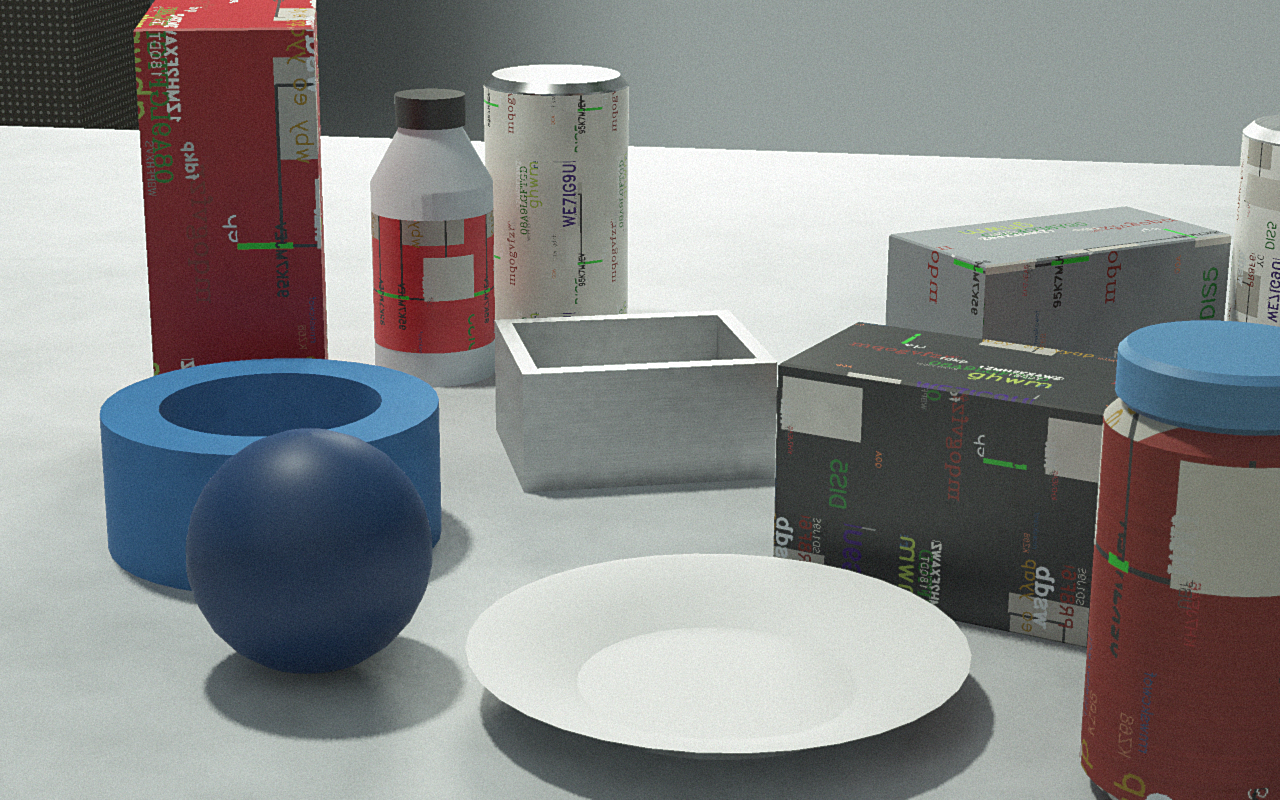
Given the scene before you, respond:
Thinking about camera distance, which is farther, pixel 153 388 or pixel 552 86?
pixel 552 86

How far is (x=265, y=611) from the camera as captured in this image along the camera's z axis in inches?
24.44

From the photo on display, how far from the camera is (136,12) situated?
3.470m

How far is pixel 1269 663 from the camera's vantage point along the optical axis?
546 millimetres

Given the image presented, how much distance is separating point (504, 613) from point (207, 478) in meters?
0.114

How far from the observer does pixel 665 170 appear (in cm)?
143.1

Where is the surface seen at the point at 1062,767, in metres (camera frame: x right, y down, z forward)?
(0.115, 0.100, 0.600)

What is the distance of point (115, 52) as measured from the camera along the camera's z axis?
3.392 m

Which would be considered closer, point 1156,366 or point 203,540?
point 1156,366

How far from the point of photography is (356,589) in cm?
62.3

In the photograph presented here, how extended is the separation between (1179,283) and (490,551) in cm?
31.6

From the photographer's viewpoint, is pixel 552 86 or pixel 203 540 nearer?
pixel 203 540

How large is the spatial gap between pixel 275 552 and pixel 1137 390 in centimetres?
24.1

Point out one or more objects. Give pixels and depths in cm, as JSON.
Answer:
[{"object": "box", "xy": [232, 181], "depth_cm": 81.2}, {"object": "can", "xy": [558, 190], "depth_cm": 98.3}]

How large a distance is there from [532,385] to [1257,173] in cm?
30.4

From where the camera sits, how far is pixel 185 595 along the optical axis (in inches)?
28.18

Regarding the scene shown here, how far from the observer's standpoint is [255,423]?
797 millimetres

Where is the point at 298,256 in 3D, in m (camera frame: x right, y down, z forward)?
(-0.128, -0.054, 0.823)
